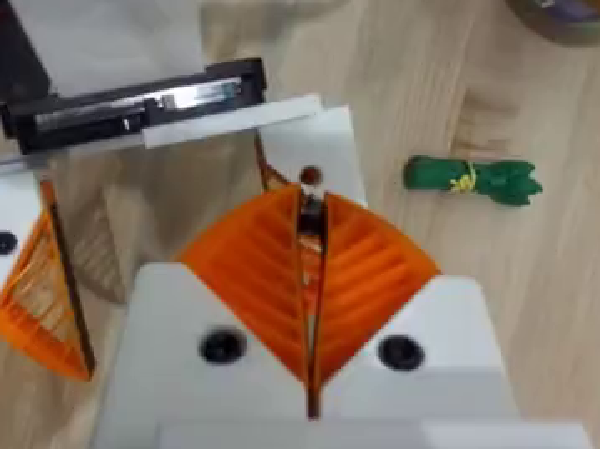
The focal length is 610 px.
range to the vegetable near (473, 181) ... 0.444 metres
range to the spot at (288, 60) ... 0.434 metres
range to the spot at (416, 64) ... 0.451 metres
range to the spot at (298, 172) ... 0.266 metres
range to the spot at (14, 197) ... 0.248 metres
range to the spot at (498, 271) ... 0.480 metres
